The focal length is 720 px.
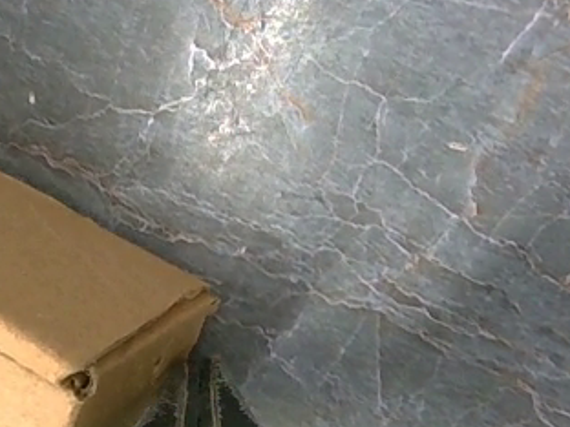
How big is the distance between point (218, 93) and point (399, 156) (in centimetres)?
3.6

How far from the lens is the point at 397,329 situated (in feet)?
0.450

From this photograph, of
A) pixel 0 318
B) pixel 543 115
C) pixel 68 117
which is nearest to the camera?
pixel 0 318

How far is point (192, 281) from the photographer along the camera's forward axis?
0.452ft

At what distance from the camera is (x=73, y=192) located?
0.151 meters

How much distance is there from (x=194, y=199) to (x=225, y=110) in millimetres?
19

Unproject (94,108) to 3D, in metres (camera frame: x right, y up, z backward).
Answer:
(-0.039, 0.022, -0.147)

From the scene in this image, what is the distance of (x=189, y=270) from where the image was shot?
5.78 inches

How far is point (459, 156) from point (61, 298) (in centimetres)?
7.2

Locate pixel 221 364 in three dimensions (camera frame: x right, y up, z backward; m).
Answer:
(-0.013, -0.032, -0.148)

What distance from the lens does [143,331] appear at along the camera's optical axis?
0.116 m

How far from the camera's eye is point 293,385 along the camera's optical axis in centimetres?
14.4

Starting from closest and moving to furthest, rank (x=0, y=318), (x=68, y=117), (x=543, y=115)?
(x=0, y=318)
(x=543, y=115)
(x=68, y=117)

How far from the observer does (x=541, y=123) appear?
4.94 inches

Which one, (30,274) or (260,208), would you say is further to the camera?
(260,208)

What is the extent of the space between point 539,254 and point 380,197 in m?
0.029

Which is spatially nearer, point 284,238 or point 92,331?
point 92,331

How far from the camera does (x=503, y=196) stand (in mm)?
129

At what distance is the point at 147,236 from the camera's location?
148mm

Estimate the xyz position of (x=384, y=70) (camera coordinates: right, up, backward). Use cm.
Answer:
(1.7, 2.5, -13.1)

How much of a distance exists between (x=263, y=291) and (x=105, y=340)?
0.044 meters

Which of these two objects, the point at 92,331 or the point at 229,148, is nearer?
the point at 92,331
